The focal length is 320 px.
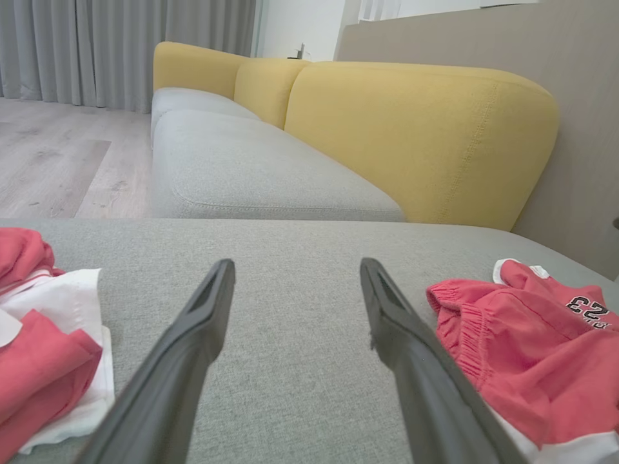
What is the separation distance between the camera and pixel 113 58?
2843 mm

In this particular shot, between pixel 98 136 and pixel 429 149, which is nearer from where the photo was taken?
pixel 429 149

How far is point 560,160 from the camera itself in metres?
0.797

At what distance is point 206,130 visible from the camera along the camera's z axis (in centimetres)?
98.4

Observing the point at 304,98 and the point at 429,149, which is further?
the point at 304,98

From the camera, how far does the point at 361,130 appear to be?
1037 mm

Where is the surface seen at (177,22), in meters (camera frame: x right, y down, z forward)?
(-1.242, -1.987, 2.952)

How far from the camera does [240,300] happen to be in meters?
0.257

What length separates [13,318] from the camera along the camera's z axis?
161 millimetres

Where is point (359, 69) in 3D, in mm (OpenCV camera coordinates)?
(175, -568, 1121)

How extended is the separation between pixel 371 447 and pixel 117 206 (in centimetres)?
129.4

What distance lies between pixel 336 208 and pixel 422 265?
0.318m

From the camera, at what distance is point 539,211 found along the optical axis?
2.753 feet

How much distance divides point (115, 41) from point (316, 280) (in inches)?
139.80

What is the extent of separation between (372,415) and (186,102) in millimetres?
1795

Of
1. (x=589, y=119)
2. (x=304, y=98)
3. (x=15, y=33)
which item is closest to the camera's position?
(x=589, y=119)

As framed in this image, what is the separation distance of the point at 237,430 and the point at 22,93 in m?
3.759

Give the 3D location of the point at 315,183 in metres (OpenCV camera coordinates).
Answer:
(0.015, -0.108, 0.717)

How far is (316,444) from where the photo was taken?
0.168 meters

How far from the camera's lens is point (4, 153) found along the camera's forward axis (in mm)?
1440

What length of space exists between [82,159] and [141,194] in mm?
561

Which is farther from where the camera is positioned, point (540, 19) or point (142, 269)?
point (540, 19)

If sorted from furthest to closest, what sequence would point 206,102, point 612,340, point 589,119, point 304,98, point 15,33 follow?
point 15,33 → point 206,102 → point 304,98 → point 589,119 → point 612,340
